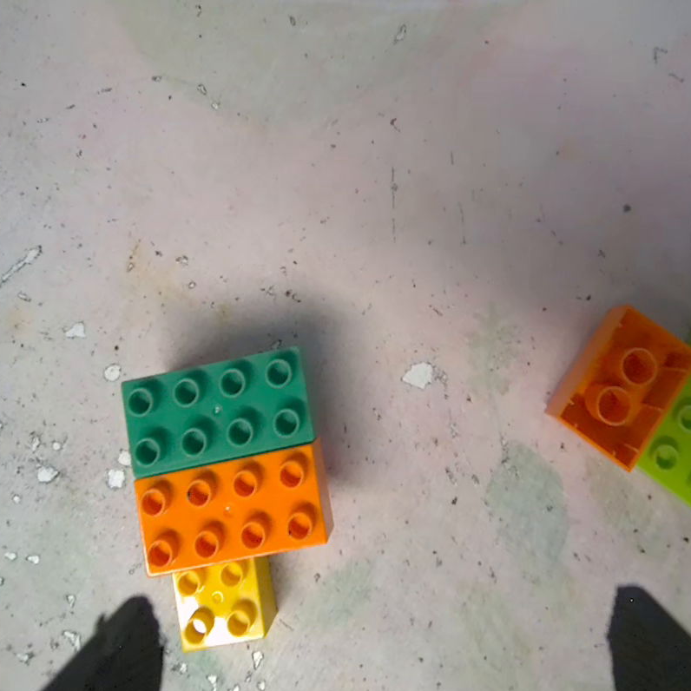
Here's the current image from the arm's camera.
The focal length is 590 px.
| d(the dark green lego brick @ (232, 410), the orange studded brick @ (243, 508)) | 31 mm |
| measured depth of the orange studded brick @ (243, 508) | 203 mm |
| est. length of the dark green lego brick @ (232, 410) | 65 mm |
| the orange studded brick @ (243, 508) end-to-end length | 66 mm |
